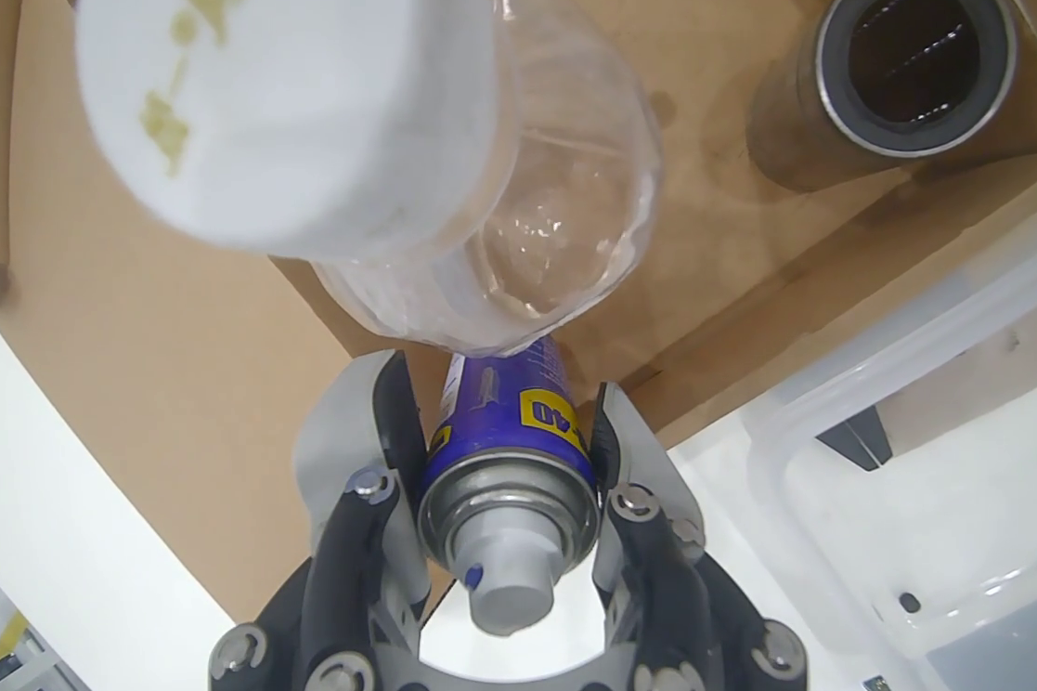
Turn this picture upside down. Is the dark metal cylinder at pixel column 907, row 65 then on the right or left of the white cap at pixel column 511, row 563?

left

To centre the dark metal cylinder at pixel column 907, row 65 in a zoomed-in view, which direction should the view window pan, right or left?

right

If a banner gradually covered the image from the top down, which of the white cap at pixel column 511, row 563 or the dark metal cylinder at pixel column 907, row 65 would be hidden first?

the dark metal cylinder

